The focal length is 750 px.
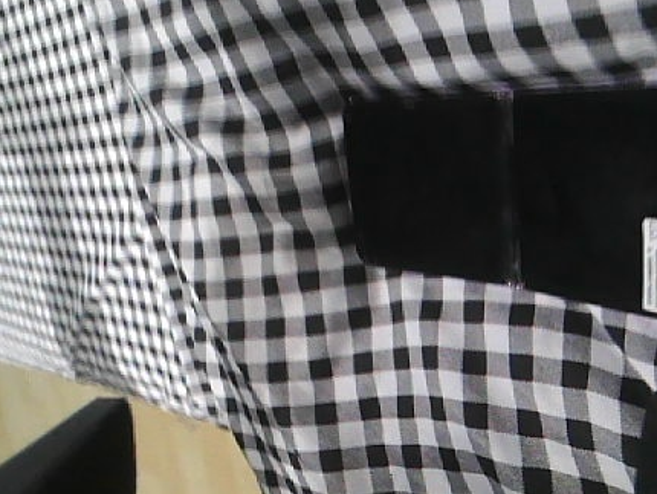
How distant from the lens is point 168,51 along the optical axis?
0.35 metres

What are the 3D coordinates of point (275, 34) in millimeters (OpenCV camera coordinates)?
(-21, -86, 311)

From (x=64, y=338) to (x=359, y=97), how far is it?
612 millimetres

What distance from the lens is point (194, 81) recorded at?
1.130 ft

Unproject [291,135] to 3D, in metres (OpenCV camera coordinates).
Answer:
(-0.016, -0.050, 0.340)

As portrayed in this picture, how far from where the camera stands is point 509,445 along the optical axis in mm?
275

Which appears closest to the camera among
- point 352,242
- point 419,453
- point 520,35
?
point 520,35

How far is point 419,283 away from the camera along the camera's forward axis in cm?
32.2

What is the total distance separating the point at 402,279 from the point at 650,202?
12.3cm

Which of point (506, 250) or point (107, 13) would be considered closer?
point (506, 250)

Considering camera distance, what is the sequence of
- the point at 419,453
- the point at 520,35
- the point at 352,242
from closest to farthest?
the point at 520,35 → the point at 419,453 → the point at 352,242

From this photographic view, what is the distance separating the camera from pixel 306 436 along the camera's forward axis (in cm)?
33.9

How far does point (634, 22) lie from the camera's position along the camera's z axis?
0.685 ft

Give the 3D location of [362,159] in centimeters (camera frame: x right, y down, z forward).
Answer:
(1.5, -3.7, 32.6)

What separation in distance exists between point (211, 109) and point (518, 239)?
152 millimetres

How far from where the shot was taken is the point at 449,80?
0.27 meters

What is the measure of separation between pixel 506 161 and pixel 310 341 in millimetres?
128

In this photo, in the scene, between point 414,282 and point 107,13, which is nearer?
point 414,282

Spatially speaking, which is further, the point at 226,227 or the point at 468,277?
the point at 226,227

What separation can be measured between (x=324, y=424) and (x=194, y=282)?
9.7 centimetres

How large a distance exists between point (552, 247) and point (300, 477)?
188mm

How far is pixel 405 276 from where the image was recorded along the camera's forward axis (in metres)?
0.33

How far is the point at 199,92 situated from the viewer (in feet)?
1.13
